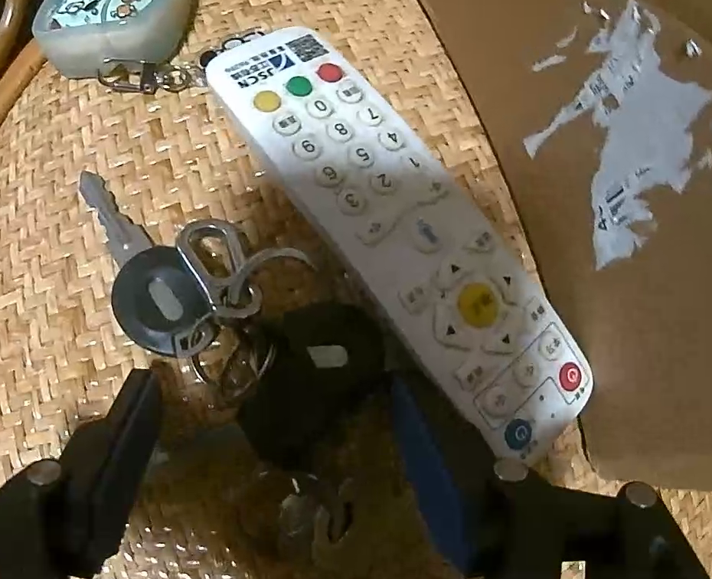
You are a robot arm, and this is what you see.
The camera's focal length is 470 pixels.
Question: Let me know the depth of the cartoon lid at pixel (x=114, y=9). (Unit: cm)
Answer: Looks like 12.5 cm.

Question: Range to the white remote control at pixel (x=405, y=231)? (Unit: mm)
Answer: About 130 mm from the camera.

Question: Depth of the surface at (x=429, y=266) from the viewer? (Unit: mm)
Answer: 129 mm from the camera.

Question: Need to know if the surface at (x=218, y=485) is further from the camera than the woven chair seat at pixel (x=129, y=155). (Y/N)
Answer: N

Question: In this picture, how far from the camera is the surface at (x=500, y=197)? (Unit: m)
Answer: Approximately 0.158 m.

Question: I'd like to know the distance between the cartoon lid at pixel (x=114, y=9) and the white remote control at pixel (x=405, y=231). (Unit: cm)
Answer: Somewhere around 12.3 cm.

